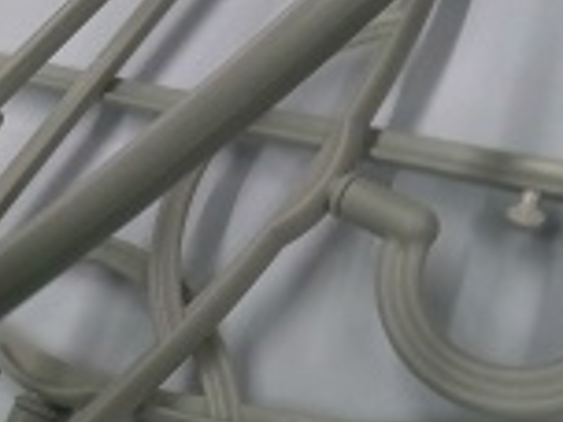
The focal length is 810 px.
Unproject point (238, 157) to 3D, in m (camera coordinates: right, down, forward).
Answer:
(-0.014, -0.017, 0.259)

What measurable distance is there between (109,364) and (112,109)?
94 millimetres

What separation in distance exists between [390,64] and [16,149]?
138 millimetres

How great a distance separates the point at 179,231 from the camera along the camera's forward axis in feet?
0.776

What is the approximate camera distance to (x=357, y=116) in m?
0.236

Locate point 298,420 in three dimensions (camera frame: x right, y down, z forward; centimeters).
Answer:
(0.4, 5.4, 21.1)

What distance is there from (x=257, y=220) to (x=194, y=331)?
0.044 m

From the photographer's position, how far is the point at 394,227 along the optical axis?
8.12 inches

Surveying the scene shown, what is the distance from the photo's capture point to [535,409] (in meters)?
0.192

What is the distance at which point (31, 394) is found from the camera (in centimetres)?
23.2

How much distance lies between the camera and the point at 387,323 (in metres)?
0.201

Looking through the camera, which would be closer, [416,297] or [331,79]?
[416,297]

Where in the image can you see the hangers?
[294, 31]

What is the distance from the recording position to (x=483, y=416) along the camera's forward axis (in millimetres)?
205

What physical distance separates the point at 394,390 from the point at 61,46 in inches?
6.88

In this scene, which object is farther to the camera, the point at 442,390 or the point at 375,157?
the point at 375,157

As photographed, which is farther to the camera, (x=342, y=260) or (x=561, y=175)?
(x=342, y=260)

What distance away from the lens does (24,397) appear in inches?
9.11
